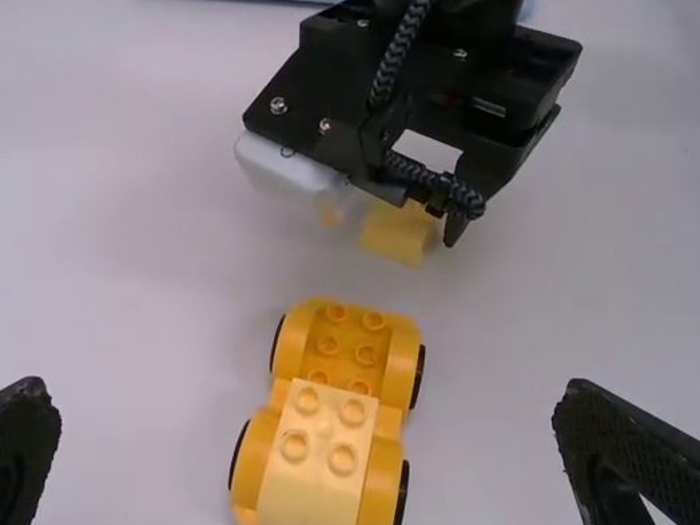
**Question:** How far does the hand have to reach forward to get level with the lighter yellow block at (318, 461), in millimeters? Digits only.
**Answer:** 47

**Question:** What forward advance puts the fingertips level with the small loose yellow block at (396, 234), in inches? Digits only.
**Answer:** 6.3

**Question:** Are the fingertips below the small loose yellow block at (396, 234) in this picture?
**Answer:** Yep

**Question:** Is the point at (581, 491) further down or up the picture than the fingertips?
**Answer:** Down

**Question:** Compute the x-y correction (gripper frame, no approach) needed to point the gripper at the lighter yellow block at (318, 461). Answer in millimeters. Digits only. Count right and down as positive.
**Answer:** [6, 73]

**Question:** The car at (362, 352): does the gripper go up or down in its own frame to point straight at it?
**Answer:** down

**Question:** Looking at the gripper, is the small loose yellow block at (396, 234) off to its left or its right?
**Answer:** right

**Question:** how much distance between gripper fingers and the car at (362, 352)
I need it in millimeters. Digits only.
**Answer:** 124

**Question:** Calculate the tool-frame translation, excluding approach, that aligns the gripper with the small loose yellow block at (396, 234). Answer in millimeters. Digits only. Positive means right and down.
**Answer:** [47, 49]

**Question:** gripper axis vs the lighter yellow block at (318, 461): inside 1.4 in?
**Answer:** Nope

